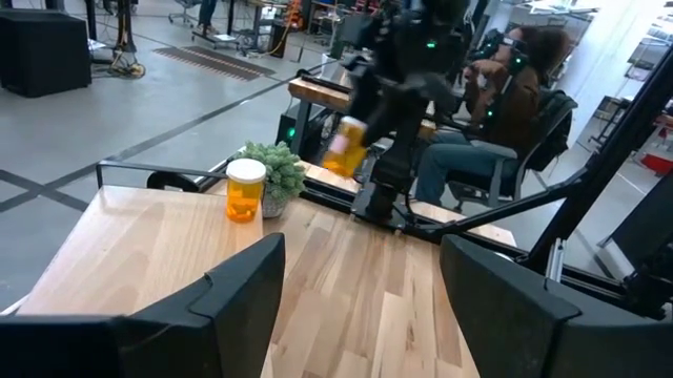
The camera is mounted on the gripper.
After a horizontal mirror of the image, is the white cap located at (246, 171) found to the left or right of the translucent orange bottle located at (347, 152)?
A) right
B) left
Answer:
A) right
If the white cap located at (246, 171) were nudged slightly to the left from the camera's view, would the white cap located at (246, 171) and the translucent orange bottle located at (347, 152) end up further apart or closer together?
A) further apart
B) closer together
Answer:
A) further apart
